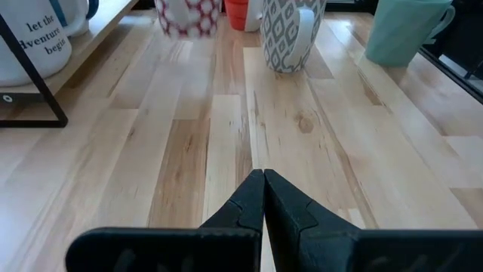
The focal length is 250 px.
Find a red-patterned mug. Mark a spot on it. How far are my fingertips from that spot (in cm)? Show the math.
Where the fingertips would meet: pixel (265, 181), depth ≈ 11.0 cm
Red-patterned mug: pixel (189, 16), depth ≈ 28.0 cm
Ahead = object depth - fingertip depth = 28.0 - 11.0 = 17.0 cm
Right of the fingertips ≈ -7.2 cm
Down from the fingertips ≈ -15.9 cm
Total distance = √(ahead² + right² + down²) = √(17.0² + (-7.2)² + (-15.9)²) = 24.4 cm
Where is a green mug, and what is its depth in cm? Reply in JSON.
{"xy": [408, 25], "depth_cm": 34.1}
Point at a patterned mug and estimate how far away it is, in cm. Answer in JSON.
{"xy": [292, 16], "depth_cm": 29.8}
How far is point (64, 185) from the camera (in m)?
0.213
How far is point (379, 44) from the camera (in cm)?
38.0
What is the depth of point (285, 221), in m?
0.069
